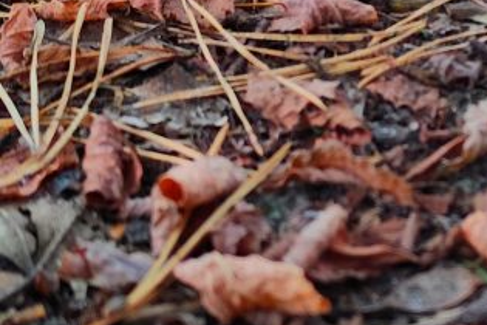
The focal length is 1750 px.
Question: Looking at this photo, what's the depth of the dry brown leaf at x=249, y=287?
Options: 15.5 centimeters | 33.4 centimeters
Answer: 33.4 centimeters

